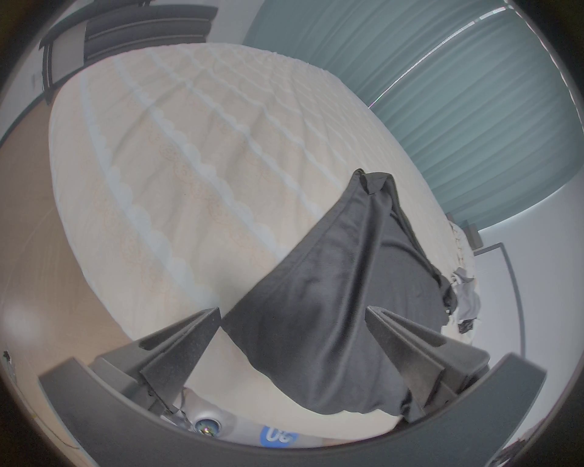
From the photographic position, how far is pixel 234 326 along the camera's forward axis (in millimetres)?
102

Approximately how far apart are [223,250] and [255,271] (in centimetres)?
3.2

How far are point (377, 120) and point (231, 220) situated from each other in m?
1.126

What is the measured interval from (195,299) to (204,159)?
12.6cm

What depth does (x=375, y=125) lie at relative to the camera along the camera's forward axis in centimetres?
65.2

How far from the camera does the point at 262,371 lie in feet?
0.317

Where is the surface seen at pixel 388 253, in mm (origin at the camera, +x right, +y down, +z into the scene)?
(163, 34, 239)

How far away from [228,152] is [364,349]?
0.269 m

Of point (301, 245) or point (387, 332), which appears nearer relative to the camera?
point (387, 332)

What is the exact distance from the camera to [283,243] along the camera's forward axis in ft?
0.487

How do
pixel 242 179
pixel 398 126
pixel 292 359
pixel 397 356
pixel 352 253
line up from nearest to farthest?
pixel 397 356, pixel 292 359, pixel 242 179, pixel 352 253, pixel 398 126

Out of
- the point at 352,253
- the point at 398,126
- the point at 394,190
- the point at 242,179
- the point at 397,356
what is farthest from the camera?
the point at 398,126

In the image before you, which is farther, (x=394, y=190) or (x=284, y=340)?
(x=394, y=190)

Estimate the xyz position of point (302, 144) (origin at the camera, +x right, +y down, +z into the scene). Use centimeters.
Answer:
(1.7, -13.5, 22.2)

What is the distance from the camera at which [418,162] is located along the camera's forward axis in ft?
3.742

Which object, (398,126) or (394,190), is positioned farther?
(398,126)

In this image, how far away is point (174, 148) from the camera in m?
0.121

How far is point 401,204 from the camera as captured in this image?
0.364 m

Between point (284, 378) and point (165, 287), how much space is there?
0.117m

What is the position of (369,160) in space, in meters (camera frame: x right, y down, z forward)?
(0.194, -0.182, 0.348)

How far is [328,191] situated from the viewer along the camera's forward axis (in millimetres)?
210

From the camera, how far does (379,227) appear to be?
0.244 m

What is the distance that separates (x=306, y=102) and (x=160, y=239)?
1.315 ft
